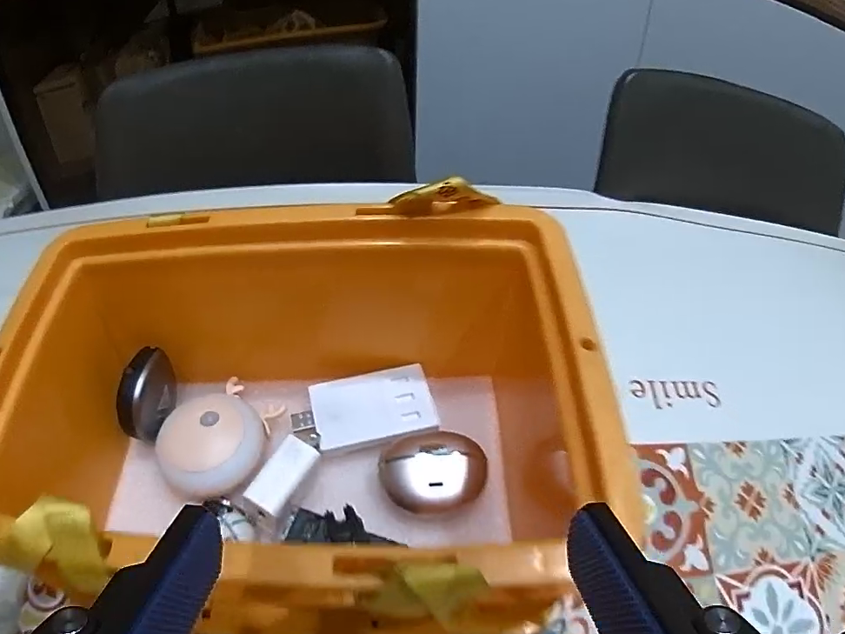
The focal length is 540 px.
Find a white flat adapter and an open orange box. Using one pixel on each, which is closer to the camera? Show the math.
White flat adapter: at (374, 417), depth ≈ 33.0 cm
Open orange box: at (595, 382), depth ≈ 20.5 cm
Depths: 20.5 < 33.0
Answer: open orange box
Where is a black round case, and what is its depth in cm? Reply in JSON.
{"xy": [145, 393], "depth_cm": 30.7}
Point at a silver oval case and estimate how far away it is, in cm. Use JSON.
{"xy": [432, 469], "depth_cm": 29.7}
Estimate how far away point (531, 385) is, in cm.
26.6
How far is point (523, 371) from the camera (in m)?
0.28
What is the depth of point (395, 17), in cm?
88.0
